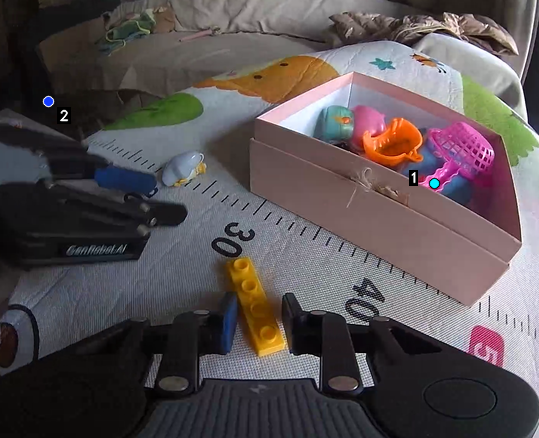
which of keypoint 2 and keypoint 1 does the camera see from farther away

Of keypoint 2 and keypoint 1, the more remote from the camera is keypoint 2.

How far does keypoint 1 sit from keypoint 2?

distance from keypoint 2 to keypoint 1 is roughly 2322 mm

